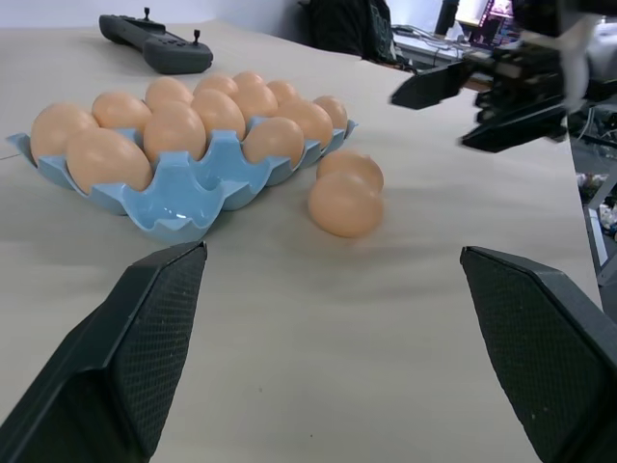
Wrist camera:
What distance separates the surface at column 415, row 203 from the surface at column 370, row 221? Round it.
9 cm
checking depth order, the surface at column 79, row 123 or the surface at column 15, row 253 nearer the camera?
the surface at column 15, row 253
Which is further into the scene, the surface at column 415, row 203 or the surface at column 205, row 146?
the surface at column 415, row 203
How far away from the viewer does the surface at column 364, row 258 sit? Round it.
23 cm
Range to the surface at column 546, row 337? Round it.
7 cm
